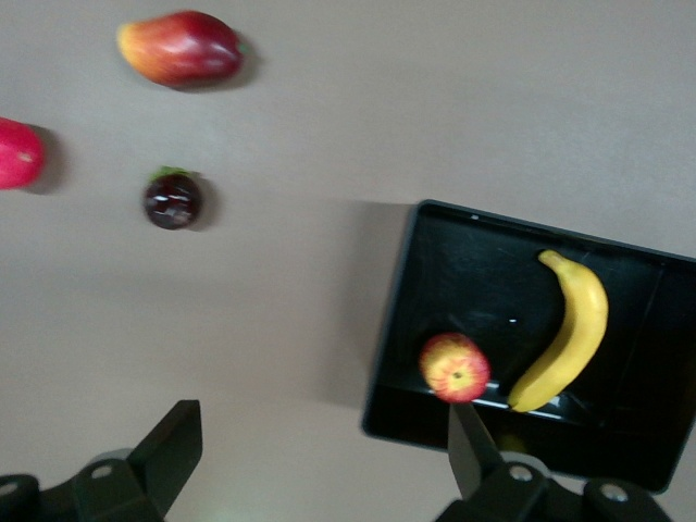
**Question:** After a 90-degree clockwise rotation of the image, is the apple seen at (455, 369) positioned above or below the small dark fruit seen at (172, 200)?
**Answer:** below

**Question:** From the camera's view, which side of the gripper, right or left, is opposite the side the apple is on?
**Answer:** left

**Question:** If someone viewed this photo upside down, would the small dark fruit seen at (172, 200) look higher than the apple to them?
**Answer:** no

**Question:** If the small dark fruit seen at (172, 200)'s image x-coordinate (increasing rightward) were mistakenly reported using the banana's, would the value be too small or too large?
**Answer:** too large

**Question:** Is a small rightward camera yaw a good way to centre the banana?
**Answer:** yes

